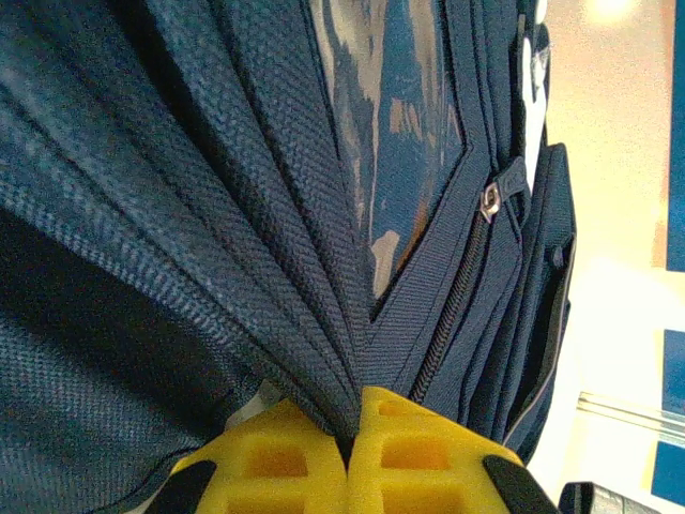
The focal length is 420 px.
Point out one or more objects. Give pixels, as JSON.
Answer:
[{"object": "glossy panel", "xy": [395, 129]}, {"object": "black-toothed zip", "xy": [456, 299]}]

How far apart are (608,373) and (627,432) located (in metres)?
0.14

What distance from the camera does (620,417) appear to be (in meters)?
0.79

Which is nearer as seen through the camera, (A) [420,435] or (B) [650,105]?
(A) [420,435]

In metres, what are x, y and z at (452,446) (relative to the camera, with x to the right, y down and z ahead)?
(0.018, 0.031, 0.068)

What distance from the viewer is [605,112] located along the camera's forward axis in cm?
42.2

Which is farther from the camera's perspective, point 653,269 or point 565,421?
point 565,421

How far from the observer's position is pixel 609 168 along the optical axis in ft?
1.52

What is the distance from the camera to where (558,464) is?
0.72 m

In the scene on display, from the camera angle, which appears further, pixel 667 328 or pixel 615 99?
pixel 667 328

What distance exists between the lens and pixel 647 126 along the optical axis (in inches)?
16.28

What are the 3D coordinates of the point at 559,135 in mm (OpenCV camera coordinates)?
(240, -134, 463)

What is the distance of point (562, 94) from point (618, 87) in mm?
49

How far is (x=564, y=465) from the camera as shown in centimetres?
76.6

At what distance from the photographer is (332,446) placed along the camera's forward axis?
68 mm

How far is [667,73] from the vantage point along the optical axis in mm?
373

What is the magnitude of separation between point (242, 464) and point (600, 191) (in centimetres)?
54.1
